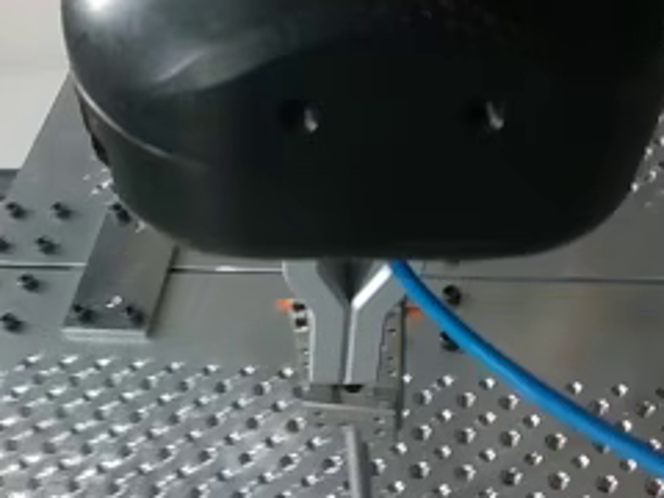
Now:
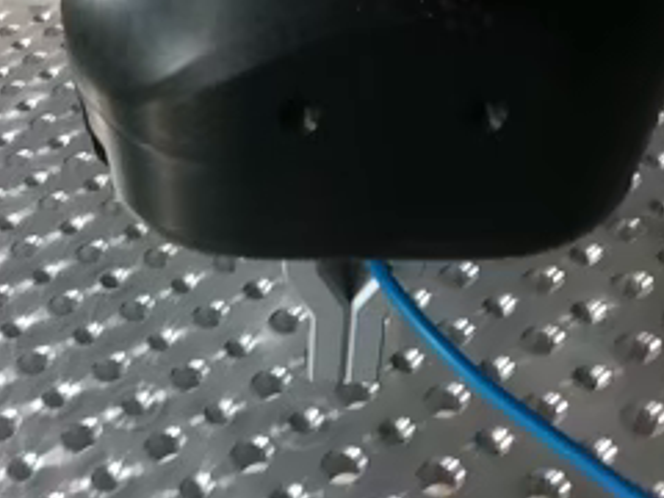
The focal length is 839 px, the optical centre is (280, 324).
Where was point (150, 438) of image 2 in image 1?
out of view
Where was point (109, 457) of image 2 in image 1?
out of view
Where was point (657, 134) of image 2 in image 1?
out of view
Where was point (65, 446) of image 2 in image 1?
out of view
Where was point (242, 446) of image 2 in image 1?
out of view
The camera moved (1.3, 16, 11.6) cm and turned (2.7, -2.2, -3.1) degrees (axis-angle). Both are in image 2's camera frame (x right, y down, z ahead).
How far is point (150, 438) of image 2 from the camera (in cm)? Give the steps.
Match in image 1: out of view, so can't triangulate
Depth by eye ≈ 19.0 cm
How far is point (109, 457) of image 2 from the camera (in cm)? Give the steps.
Match in image 1: out of view, so can't triangulate
Depth by eye ≈ 18.8 cm
